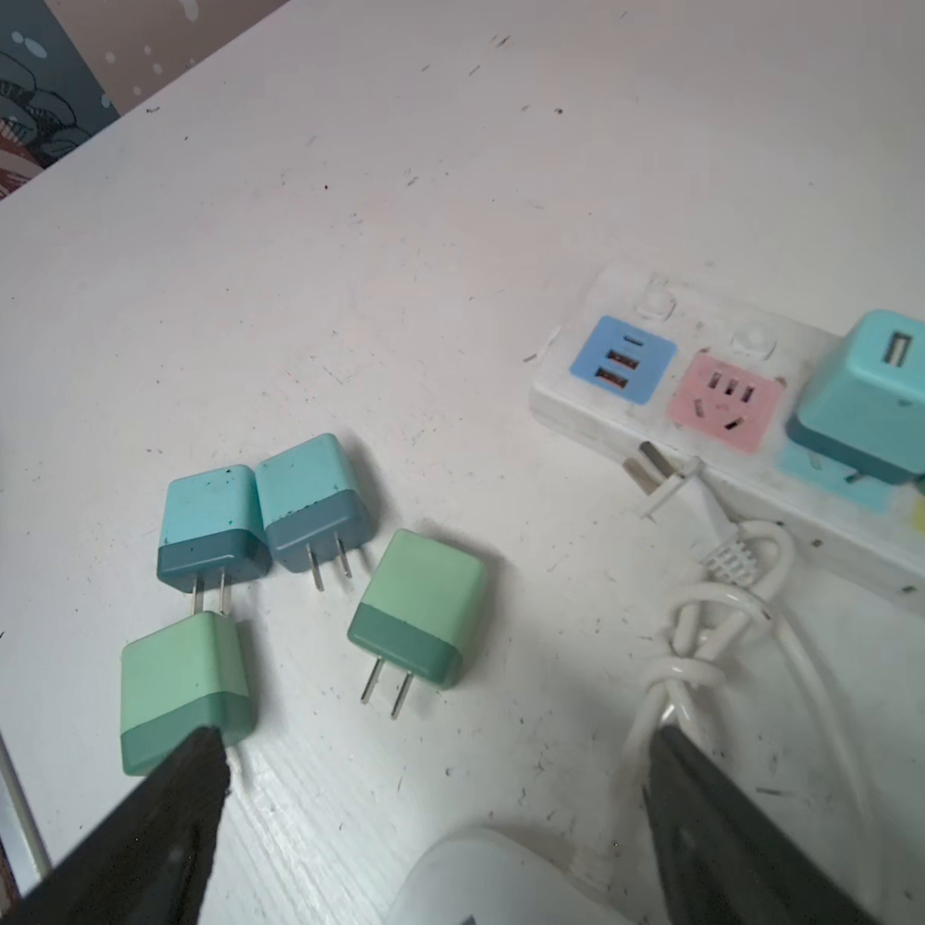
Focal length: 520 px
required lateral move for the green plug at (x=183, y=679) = left
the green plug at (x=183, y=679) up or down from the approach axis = down
